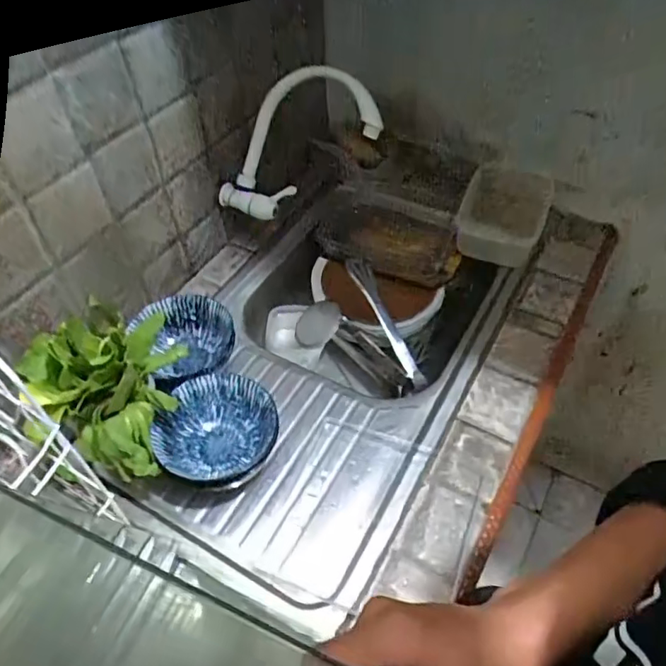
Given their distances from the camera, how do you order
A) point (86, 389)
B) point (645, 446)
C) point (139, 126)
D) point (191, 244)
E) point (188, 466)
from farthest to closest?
point (645, 446) → point (191, 244) → point (139, 126) → point (188, 466) → point (86, 389)

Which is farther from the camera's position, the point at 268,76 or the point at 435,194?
the point at 435,194

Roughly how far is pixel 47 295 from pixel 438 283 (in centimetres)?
61.6

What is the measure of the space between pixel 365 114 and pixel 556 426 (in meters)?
0.840

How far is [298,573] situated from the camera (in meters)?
0.631

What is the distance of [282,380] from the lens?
2.727 feet

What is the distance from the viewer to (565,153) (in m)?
0.880

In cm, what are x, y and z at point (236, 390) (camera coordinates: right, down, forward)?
(-12.7, 7.6, 72.1)

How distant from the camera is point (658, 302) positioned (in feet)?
3.432

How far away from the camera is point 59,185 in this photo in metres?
0.685

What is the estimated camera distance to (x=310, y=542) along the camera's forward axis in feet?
2.164

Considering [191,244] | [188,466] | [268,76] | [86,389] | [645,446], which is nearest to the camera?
[86,389]

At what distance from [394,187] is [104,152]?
52.6cm

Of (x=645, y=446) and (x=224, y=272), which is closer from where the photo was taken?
(x=224, y=272)

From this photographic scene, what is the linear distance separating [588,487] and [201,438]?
4.086ft

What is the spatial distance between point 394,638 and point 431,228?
773 millimetres

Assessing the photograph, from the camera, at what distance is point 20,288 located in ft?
2.236

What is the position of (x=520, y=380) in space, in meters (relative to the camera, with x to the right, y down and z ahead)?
(0.263, 0.066, 0.772)

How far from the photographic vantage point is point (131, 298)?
840 millimetres

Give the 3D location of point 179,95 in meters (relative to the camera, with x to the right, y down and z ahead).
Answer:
(-0.229, -0.357, 0.824)

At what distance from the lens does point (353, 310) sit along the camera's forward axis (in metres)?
1.056

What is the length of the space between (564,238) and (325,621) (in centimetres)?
72.3

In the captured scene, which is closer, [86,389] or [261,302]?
[86,389]
